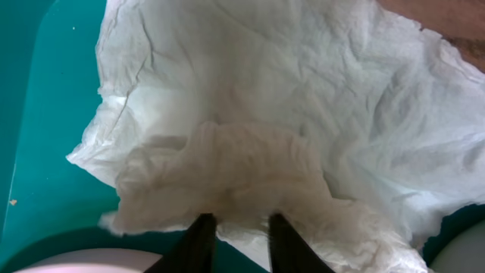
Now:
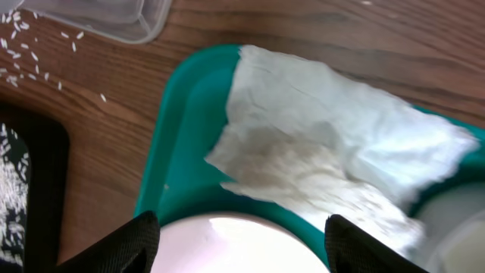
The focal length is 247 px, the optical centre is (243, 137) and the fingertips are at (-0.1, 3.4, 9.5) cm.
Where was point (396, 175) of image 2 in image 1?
[411, 191]
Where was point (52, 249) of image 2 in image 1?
out of view
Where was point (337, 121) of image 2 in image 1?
[316, 86]
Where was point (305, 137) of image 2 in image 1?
[255, 115]
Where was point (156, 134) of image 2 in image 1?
out of view
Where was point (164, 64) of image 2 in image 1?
out of view
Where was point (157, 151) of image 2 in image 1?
out of view
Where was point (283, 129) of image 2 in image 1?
[213, 99]
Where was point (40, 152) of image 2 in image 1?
out of view
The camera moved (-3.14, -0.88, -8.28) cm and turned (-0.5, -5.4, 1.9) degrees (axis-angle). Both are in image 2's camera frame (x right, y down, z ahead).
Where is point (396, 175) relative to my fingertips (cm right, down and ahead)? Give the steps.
Same point in image 1: (411, 191)
Lens distortion: small
Without the rotation = (411, 191) rotated by (0.5, 5.4, -1.9) degrees = (449, 186)
Shift in x = 449 - 396 = 53 px
Pixels from centre = 449 - 243 = 206 px
Depth = (focal length * move right - pixels from centre * move ahead) / shift = (247 * (-3.14) - 206 * (-8.28)) / 53 = (-775.58 - (-1705.68)) / 53 = 930.1 / 53 = 17.5 cm
Right of the camera = (x - centre x) * depth / focal length = (396 - 243) * 17.5 / 247 = 10.8 cm
Down from the camera = (y - centre y) * depth / focal length = (175 - 137) * 17.5 / 247 = 2.7 cm
Offset = (right, down, depth) - fingertips = (10.8, 2.7, 17.5) - (-0.1, 3.4, 9.5) = (10.9, -0.7, 8.0) cm
If I closed now, would that point be between the fingertips? no
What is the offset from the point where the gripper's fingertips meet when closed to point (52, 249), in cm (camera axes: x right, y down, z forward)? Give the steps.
Same point in image 1: out of view, so can't triangulate
Depth ~ 23.5 cm
Right of the camera ~ -18.4 cm
Down from the camera ~ 10.9 cm
Offset = (right, down, depth) - fingertips = (-18.4, 10.9, 23.5) - (-0.1, 3.4, 9.5) = (-18.3, 7.5, 14.0) cm
If I closed now, would that point be between the fingertips? no
